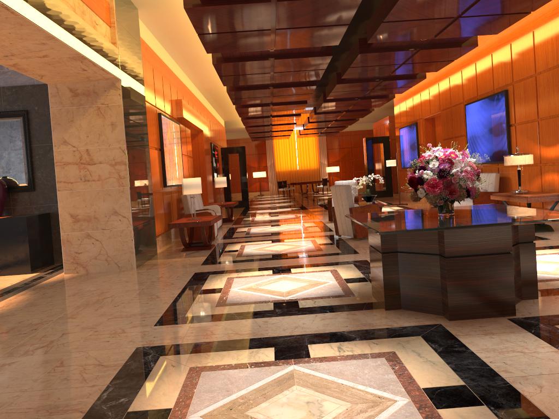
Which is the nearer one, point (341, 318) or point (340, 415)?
point (340, 415)

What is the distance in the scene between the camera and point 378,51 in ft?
28.6

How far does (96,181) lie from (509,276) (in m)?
5.51

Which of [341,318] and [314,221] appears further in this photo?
[314,221]

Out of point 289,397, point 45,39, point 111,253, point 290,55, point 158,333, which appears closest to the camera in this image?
point 289,397

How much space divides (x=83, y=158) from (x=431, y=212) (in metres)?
4.88

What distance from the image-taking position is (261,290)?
514 cm

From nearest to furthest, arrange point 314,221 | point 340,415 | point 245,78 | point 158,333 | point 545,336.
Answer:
point 340,415 < point 545,336 < point 158,333 < point 245,78 < point 314,221

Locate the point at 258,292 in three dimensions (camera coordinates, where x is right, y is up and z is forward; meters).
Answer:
(-0.22, -1.07, 5.08)

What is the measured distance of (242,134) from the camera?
31220mm

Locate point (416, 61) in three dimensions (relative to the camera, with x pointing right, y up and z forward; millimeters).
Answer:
(2726, 2569, 9642)

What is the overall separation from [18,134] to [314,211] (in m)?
9.00

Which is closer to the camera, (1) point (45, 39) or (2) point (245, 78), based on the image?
(1) point (45, 39)

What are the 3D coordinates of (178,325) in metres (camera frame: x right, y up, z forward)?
(-0.86, -1.15, 4.08)

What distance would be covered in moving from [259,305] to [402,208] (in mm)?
10301

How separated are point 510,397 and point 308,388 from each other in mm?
1043

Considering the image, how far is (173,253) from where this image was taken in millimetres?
8250

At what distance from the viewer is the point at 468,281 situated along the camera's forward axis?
370 centimetres

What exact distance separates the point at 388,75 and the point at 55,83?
7.39m

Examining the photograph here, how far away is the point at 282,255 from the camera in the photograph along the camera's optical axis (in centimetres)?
728

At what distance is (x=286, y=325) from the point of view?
12.7ft

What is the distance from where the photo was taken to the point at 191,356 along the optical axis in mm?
3351

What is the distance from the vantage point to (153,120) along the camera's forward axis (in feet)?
29.3
